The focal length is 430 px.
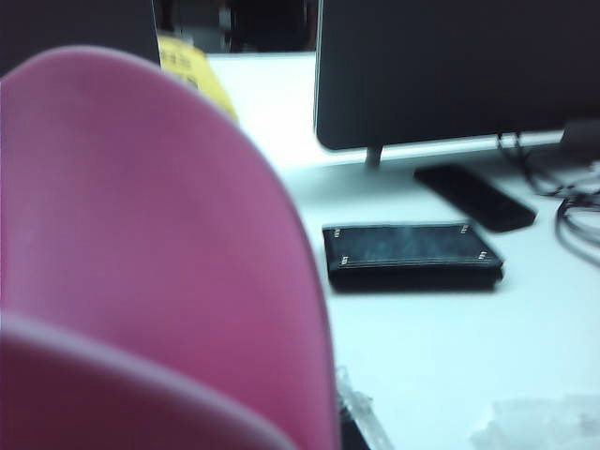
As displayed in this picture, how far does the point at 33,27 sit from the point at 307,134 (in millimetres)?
441

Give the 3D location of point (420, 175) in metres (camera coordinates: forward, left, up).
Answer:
(0.616, -0.166, 0.069)

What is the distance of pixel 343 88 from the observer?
577mm

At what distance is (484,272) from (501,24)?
0.382 m

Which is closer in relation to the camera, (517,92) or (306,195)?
(306,195)

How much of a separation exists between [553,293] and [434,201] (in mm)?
193

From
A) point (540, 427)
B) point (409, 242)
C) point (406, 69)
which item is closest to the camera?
point (540, 427)

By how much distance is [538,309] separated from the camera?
0.403 meters

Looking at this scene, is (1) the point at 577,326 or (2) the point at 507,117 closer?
(1) the point at 577,326

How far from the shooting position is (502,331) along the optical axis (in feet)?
1.241

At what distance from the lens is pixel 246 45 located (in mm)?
2893

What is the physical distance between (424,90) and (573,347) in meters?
0.392

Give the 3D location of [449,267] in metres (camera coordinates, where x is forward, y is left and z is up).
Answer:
(0.415, -0.140, -0.043)

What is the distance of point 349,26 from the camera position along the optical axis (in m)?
0.538

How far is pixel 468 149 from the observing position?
724 mm

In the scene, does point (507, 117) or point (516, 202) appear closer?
point (516, 202)

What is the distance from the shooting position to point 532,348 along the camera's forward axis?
362 millimetres

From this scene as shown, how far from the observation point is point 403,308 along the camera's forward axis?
398mm

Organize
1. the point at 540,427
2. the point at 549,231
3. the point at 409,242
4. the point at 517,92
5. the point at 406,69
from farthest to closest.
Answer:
the point at 517,92 > the point at 406,69 > the point at 549,231 > the point at 409,242 > the point at 540,427

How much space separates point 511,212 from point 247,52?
9.079ft

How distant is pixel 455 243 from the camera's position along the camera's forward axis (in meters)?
0.439

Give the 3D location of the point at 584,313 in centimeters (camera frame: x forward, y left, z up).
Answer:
(39.9, -26.0, -8.4)

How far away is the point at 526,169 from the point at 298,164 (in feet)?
1.103
